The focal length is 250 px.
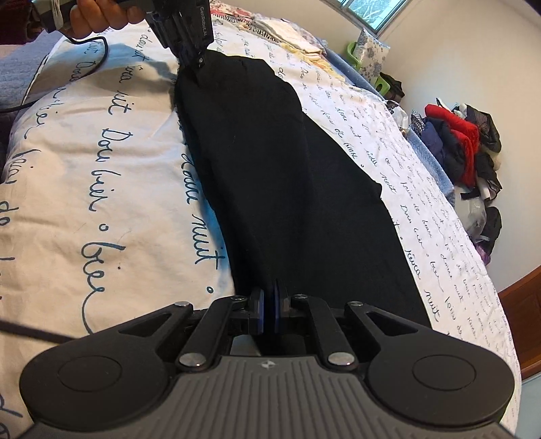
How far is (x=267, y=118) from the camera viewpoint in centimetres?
26.0

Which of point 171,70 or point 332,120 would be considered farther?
point 332,120

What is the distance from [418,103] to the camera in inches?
83.59

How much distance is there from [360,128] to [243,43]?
31.4 cm

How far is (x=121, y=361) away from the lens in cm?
5.0

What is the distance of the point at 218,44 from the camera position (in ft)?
1.238

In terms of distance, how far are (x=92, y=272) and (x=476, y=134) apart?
2070 millimetres

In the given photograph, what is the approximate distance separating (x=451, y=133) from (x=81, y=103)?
1969mm

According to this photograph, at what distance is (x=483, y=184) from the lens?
1.406 meters

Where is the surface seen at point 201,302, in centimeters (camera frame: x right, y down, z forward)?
(-4.0, 4.3, 13.8)

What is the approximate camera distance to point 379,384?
0.150ft

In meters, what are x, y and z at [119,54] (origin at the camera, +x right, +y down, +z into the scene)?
(-0.185, -0.212, 0.215)

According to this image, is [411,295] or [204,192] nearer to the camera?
[204,192]

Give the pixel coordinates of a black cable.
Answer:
(106, 50)

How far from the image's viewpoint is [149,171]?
166mm

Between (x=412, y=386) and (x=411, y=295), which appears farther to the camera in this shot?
(x=411, y=295)

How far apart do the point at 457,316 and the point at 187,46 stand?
0.496m

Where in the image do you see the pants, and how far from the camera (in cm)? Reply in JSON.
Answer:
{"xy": [287, 176], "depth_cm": 22.7}

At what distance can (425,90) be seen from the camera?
2.028 m
